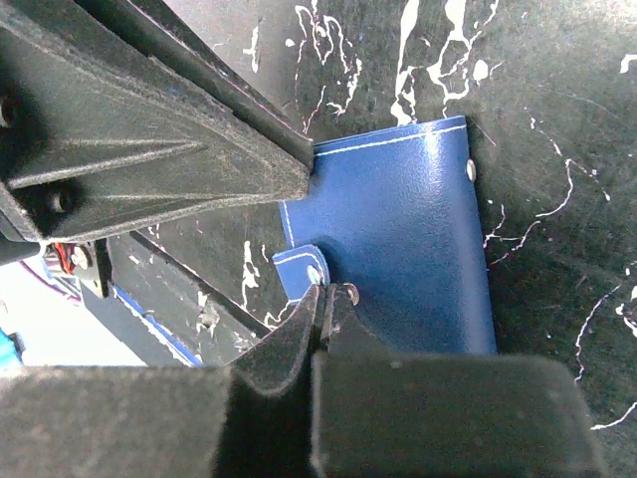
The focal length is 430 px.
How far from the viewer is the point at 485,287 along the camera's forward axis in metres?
0.130

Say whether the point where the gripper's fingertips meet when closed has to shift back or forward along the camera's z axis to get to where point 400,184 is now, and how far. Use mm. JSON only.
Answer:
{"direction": "back", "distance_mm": 20}

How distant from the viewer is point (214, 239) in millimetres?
233

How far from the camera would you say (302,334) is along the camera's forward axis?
97mm

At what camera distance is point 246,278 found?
225mm

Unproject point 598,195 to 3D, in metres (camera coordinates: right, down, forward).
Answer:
(0.073, -0.011, 0.107)

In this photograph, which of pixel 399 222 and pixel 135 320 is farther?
pixel 135 320

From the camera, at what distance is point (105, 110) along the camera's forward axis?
0.365 feet

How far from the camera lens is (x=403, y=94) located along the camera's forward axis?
0.134 m

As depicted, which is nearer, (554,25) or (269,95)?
(554,25)

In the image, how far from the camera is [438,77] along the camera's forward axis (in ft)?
0.409

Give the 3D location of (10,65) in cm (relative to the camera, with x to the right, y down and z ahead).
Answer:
(-6.9, -3.9, 10.2)

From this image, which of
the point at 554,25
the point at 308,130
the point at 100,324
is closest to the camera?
the point at 554,25

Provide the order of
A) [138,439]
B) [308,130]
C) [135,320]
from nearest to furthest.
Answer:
1. [138,439]
2. [308,130]
3. [135,320]

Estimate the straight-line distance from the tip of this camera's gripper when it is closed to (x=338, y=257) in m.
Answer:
0.013

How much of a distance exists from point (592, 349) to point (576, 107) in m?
0.069

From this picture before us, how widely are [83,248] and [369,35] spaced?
0.302m

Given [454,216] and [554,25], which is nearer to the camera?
[554,25]

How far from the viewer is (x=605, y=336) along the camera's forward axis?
11.7 centimetres

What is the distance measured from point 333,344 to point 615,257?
80mm

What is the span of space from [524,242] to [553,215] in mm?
12

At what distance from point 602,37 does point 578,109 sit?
0.054ft

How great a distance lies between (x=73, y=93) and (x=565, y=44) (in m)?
0.120

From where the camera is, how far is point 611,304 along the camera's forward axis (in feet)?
0.371

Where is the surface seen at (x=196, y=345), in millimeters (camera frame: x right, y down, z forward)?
(-81, 71, 296)

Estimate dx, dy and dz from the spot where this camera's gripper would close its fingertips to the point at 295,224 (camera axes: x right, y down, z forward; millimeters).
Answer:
(-11, -24, 8)

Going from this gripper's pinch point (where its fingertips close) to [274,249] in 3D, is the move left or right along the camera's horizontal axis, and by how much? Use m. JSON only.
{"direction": "left", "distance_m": 0.023}
